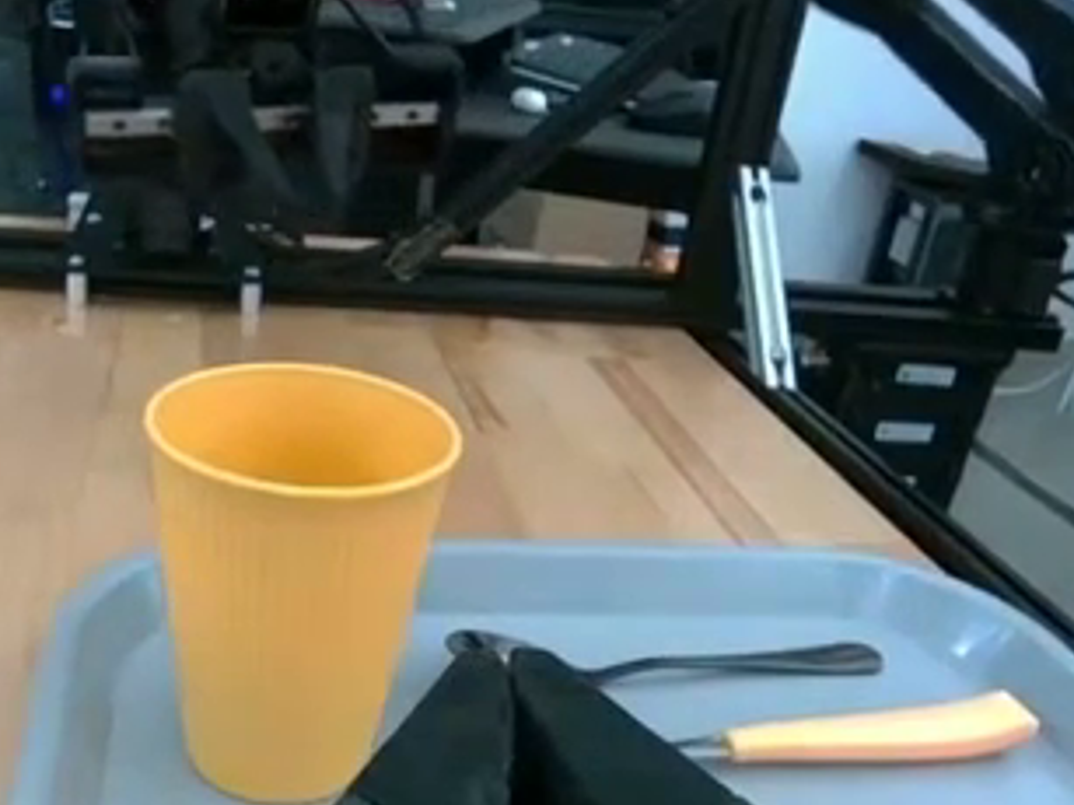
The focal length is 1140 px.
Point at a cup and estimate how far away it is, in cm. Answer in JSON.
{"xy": [302, 449], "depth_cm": 32.9}
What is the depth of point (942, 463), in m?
0.855
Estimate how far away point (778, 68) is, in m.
0.703
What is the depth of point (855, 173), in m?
3.155
